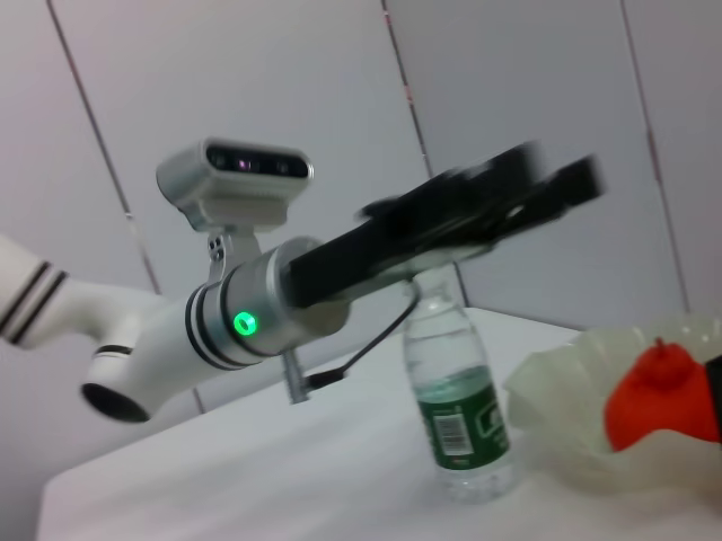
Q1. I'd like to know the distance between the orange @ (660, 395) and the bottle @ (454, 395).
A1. Looks like 14.1 centimetres.

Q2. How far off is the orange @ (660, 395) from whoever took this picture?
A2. About 47.7 centimetres.

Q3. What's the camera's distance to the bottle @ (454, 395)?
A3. 48.4 centimetres.

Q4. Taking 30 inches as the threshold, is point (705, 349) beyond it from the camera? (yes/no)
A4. no

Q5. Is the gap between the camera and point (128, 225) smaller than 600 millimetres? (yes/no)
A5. no

